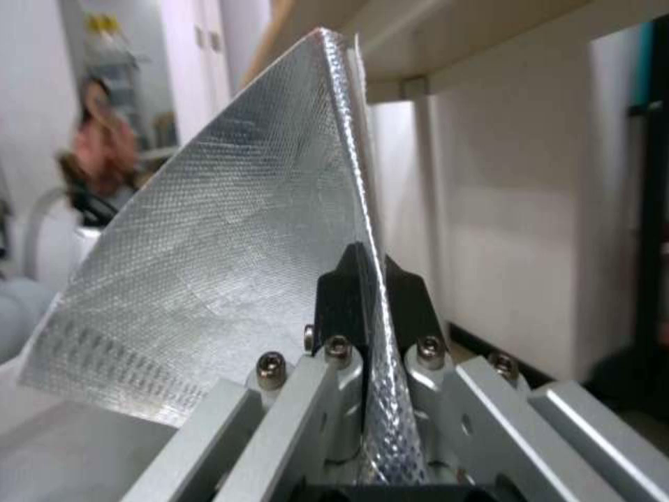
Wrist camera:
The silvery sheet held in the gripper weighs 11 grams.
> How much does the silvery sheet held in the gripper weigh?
It weighs 11 grams.
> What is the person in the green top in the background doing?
The person in the background is wearing a pink or orange-red top, not a green one, and seems to be holding something up near their face.
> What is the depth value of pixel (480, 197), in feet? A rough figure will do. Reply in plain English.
Along the camera's viewing axis, pixel (480, 197) is 3ft out.
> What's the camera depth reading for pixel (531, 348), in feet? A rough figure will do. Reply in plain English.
In camera coordinates, pixel (531, 348) has a depth of 3ft.
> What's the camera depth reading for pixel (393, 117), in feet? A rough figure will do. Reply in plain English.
In camera coordinates, pixel (393, 117) has a depth of 4ft.
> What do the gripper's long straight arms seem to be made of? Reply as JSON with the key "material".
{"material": "metal"}
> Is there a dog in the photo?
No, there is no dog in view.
